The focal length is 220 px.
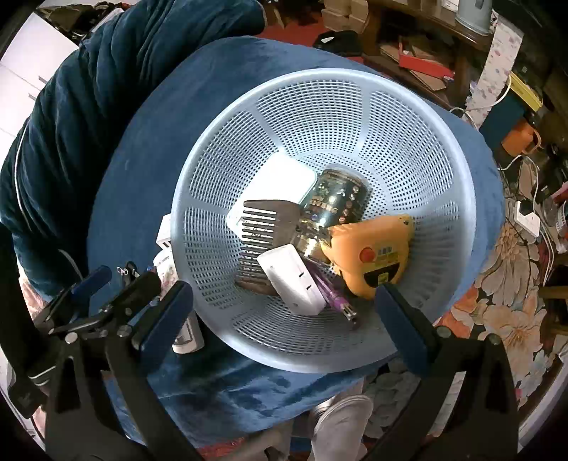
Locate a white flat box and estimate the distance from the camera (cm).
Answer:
(280, 177), 20.9 cm

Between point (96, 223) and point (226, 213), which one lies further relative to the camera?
point (96, 223)

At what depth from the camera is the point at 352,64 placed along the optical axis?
0.269 metres

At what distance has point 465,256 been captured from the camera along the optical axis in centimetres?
9.7

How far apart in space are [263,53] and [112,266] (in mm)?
504

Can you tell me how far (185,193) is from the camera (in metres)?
0.199

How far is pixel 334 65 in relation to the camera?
258 millimetres

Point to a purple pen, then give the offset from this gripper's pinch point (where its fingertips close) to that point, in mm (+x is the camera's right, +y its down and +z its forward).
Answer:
(332,293), offset (39, 15, 32)

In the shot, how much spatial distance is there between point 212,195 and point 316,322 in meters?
0.163

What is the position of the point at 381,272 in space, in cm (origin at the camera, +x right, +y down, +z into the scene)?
(7.5, 3.4, 14.8)

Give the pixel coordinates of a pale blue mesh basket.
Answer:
(320, 106)

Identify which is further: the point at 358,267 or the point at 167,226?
the point at 167,226

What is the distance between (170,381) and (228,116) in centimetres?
35.2

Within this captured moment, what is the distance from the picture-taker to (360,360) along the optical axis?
108 millimetres

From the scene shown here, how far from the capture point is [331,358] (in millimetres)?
116

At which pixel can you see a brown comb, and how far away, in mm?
(263,227), 194 mm

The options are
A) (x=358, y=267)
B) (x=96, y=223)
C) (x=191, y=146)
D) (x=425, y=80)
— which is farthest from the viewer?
(x=425, y=80)

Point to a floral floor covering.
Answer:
(508, 312)

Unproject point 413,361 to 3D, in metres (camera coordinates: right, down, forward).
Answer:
(0.051, 0.052, 0.061)

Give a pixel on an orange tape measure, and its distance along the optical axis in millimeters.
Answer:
(373, 252), 141 millimeters

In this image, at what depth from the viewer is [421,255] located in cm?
14.4

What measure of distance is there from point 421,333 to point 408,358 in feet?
0.044

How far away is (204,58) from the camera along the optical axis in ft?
1.233
